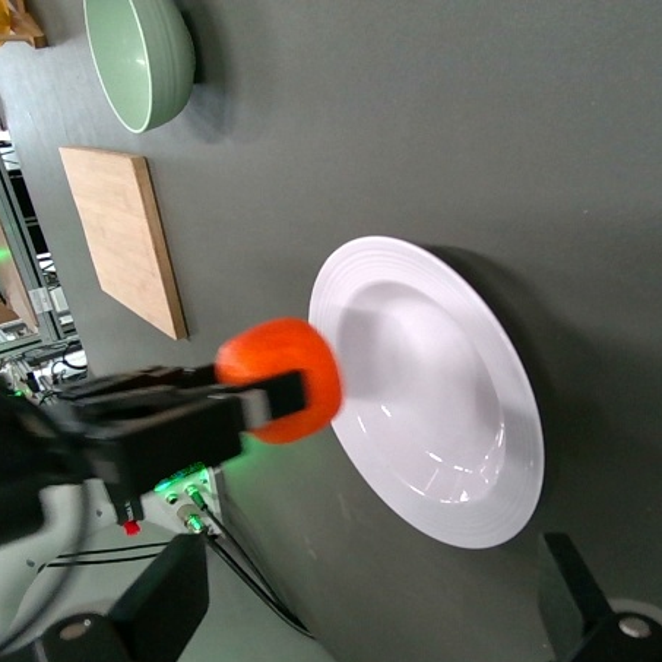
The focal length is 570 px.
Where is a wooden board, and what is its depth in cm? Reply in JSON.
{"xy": [124, 236], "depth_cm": 77.7}
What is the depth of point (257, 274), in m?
0.55
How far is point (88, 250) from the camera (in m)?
1.02
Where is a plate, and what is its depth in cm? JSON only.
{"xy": [433, 395], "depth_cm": 39.4}
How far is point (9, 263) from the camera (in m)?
1.92
